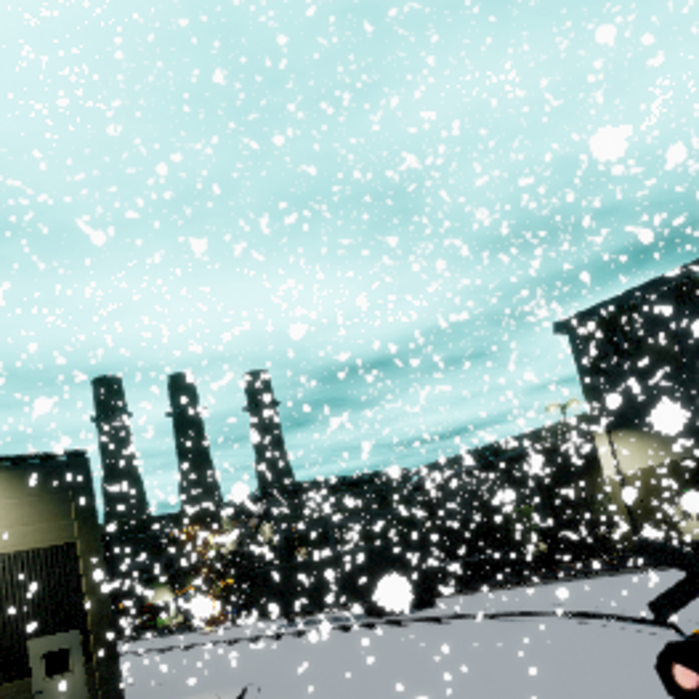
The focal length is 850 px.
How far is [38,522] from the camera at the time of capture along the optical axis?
81.1 ft

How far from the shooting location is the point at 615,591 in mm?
30230

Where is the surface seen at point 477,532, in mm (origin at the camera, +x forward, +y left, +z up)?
(53518, -8170, -11903)

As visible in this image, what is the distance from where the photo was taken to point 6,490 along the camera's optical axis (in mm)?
24511

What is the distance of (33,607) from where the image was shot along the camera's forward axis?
23.9 m

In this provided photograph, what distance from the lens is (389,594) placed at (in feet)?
13.5

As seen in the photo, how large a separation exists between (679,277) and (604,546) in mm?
17957

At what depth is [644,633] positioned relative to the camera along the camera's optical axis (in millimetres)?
20975

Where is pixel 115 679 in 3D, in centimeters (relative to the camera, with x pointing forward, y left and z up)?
(2430, 677, -966)

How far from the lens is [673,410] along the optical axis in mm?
3225

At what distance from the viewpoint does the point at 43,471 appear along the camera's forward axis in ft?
83.0

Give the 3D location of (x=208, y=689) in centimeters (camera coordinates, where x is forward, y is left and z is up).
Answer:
(2636, 442, -1084)

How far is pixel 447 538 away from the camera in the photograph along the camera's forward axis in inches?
2194
